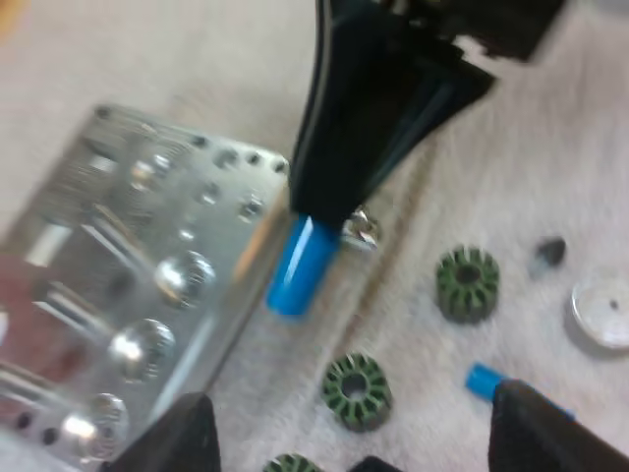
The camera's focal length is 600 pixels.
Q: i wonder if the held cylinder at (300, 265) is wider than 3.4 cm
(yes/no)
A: No.
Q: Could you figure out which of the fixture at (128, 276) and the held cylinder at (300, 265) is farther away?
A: fixture
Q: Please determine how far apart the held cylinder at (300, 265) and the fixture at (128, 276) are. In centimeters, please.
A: 22.6
